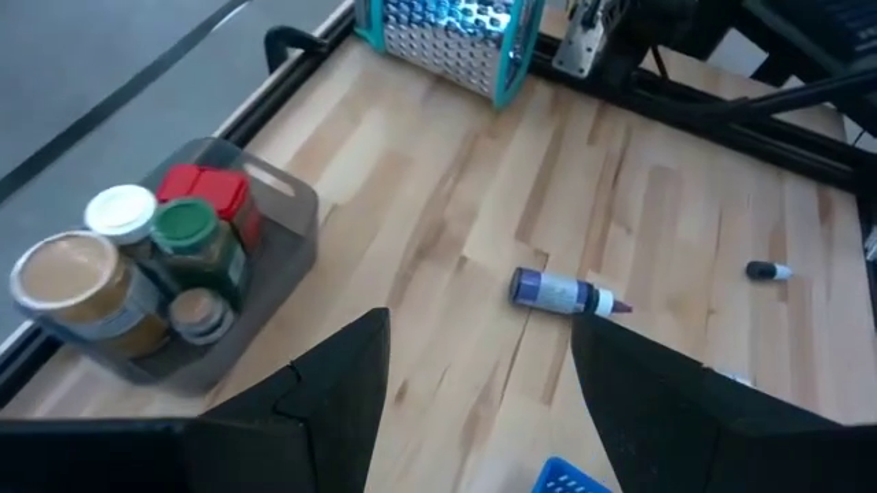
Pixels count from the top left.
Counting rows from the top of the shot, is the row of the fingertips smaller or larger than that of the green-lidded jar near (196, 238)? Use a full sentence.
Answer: The row number is larger for the fingertips.
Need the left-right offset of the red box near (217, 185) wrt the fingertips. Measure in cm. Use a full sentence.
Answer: In the left-right direction, the red box near (217, 185) is displaced from the claw by 20.0 centimetres left.
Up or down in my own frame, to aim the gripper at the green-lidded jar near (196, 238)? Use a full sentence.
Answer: To aim directly at the green-lidded jar near (196, 238), the end effector must shift, in its own frame, down.
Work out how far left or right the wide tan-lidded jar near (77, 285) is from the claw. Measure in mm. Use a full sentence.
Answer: To line the gripper up with the wide tan-lidded jar near (77, 285), it needs to move 248 millimetres left.
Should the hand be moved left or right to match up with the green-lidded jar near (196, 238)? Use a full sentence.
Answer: To line up with the green-lidded jar near (196, 238), the gripper must shift left.
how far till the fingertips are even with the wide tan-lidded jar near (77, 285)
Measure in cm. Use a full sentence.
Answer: Measured along the approach axis, the fingertips are short of the wide tan-lidded jar near (77, 285) by 16.3 centimetres.
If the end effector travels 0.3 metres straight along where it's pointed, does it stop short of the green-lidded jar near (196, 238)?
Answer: No.
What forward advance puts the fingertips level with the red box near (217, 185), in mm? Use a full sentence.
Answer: The red box near (217, 185) lies ahead of the gripper tips, along the gripper axis, by 270 millimetres.
